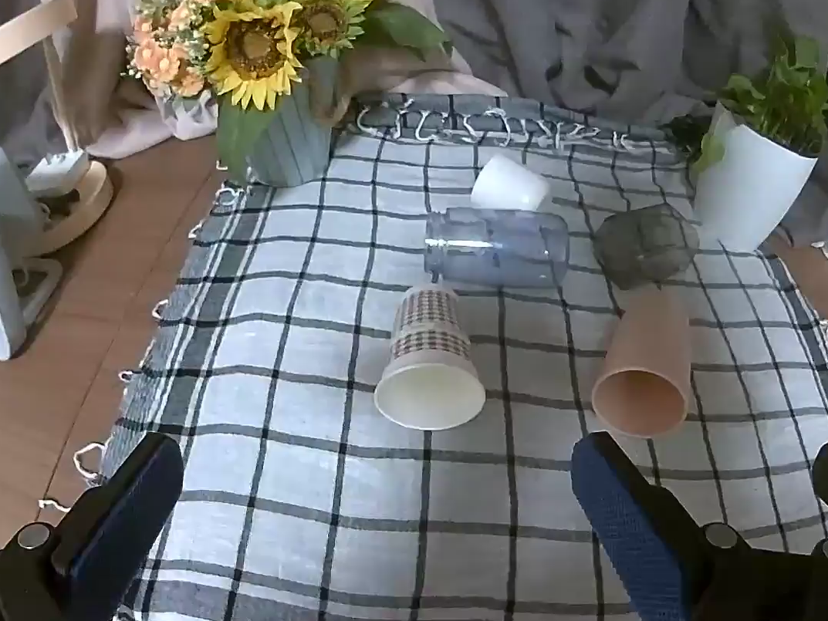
Q1. Starting at the small white cup near [430, 389] in the picture, which direction, right or left, leads horizontally to the white potted plant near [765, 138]? Answer in JSON.
A1. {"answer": "right"}

Q2. If this image were projected onto a thin translucent screen, which side of the white potted plant would the small white cup near [430, 389] seem to be on, left or right, to someone standing behind the screen? Answer in JSON.
A2. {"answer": "right"}

Q3. Which has less clearance from the photo's top edge, the white potted plant or the pink cup near [641, 392]? Answer in JSON.
A3. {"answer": "the white potted plant"}

